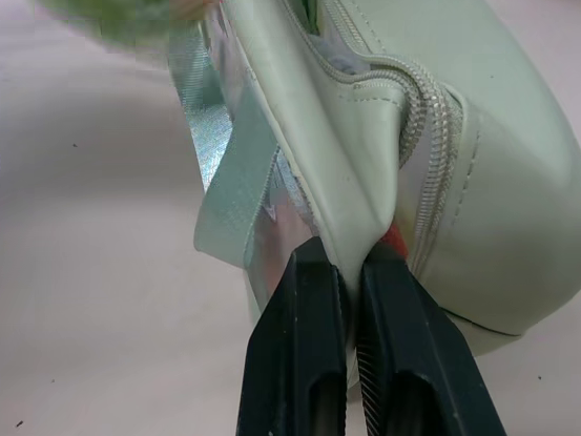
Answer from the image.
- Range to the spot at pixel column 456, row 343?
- 6.5 cm
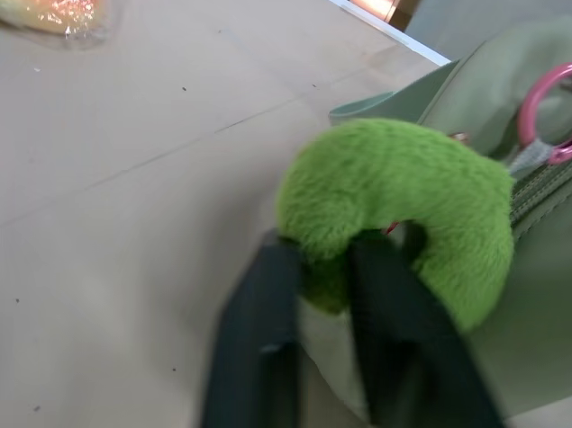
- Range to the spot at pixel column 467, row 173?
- 8.4 cm
